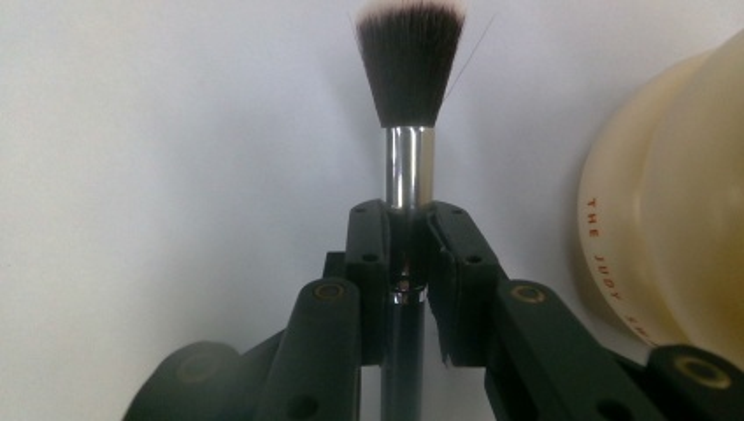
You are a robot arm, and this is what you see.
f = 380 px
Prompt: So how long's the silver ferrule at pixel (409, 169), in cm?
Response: 1.8

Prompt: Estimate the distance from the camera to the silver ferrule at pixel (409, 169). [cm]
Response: 8.3

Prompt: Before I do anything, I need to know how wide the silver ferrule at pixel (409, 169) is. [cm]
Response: 1.0

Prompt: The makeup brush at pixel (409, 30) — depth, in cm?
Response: 7.4

